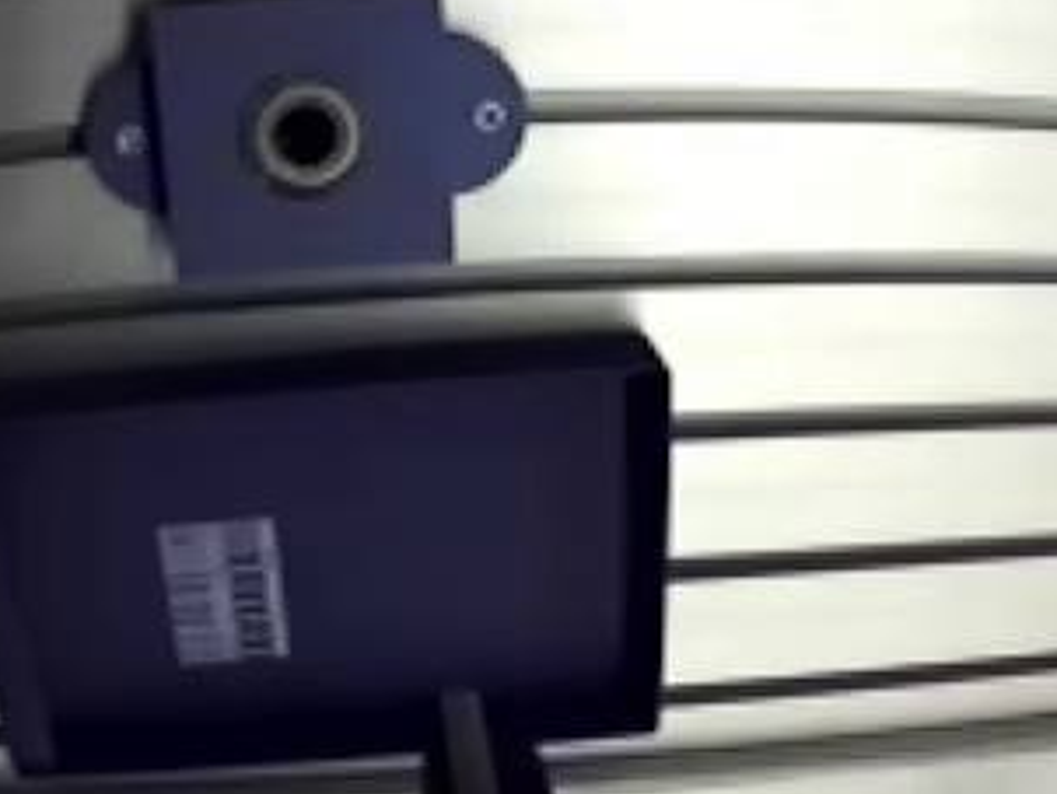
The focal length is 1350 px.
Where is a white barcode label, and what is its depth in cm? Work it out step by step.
Location: (218, 557)
Edges: (168, 598), (282, 584)
Span in pixels = √((282 − 168)² + (598 − 584)²) = 115 px
True span ≈ 3.6 cm
Depth = focal length × true span ÷ span in pixels = 1350 × 3.6 ÷ 115 = 42.3 cm
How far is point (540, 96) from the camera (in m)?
0.35
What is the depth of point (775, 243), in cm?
36.9
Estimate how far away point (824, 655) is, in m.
0.44
